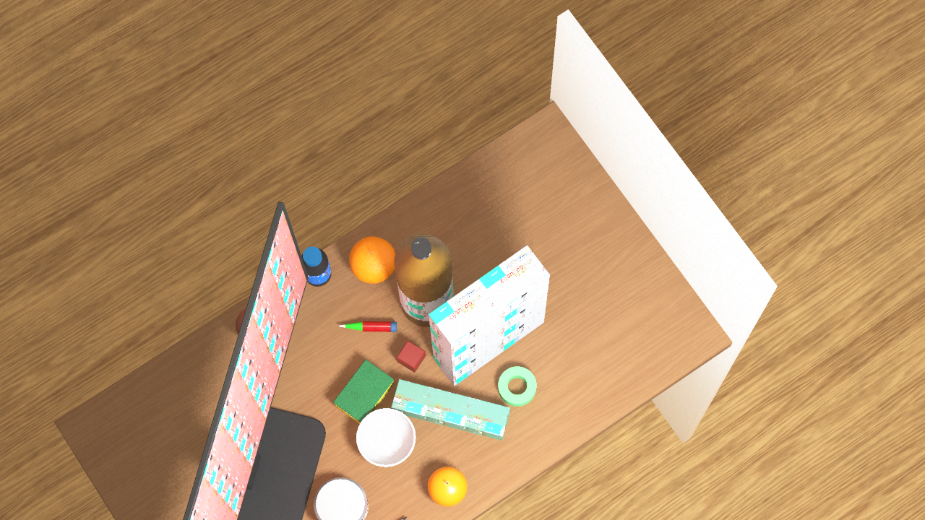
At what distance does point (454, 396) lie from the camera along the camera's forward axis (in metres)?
2.97

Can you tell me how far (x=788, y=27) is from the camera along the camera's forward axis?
4104 mm

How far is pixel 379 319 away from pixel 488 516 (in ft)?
2.92

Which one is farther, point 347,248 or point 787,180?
point 787,180

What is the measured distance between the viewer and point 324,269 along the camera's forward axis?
3.00 m

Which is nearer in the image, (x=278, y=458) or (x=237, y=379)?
(x=237, y=379)

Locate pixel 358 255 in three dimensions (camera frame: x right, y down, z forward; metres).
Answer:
(-0.170, -0.008, 3.012)

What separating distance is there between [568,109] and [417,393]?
545mm

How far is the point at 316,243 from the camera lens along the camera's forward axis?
13.044ft

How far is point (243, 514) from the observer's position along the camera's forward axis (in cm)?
295.2

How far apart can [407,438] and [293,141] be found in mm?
1225

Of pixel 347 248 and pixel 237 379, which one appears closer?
pixel 237 379

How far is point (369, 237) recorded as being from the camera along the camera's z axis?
3.03m

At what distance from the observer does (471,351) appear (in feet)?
9.43

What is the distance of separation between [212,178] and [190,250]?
168 millimetres

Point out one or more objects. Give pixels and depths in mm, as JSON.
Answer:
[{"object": "box", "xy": [451, 409], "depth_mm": 2968}]

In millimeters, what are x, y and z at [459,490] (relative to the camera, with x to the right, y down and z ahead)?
(-4, 362, 2918)

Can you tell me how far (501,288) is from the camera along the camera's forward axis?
2.76 m
